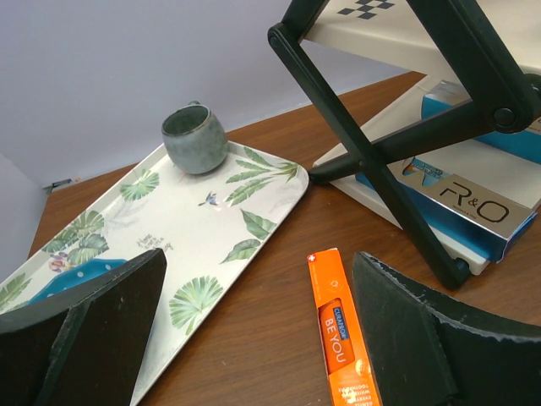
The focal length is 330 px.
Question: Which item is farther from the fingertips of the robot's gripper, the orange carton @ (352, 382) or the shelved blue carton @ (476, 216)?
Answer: shelved blue carton

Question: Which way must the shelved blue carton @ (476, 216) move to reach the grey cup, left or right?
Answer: left

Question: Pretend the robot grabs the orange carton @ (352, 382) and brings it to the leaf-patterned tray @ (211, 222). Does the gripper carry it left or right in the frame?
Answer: left

